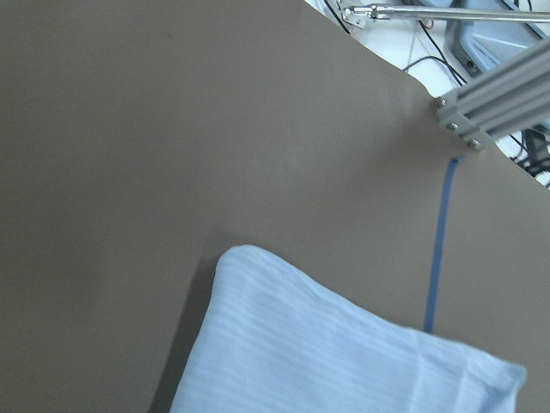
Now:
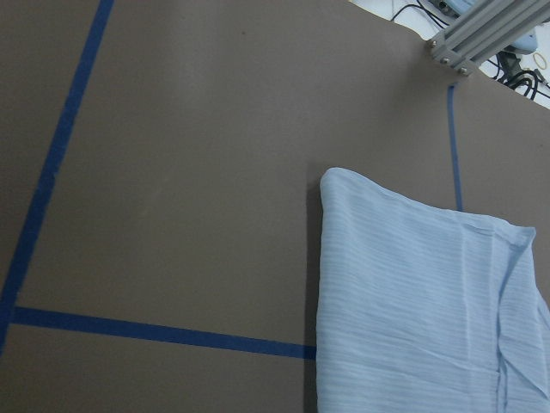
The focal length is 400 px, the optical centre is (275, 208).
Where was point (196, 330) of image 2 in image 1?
out of view
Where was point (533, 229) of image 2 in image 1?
[523, 370]
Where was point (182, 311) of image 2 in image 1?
out of view
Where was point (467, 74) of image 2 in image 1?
[478, 148]
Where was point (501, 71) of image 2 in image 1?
[524, 152]
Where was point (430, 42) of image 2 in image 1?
[439, 100]
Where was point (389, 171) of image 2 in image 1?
[334, 262]
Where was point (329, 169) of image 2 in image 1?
[232, 249]
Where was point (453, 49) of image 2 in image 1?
[465, 114]
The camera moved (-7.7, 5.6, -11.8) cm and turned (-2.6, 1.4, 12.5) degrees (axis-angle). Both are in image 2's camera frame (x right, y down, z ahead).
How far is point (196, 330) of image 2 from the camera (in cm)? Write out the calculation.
In image 1: out of view, so can't triangulate
Depth ~ 28.2 cm
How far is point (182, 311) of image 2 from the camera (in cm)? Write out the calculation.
In image 1: out of view, so can't triangulate
Depth ~ 28.2 cm
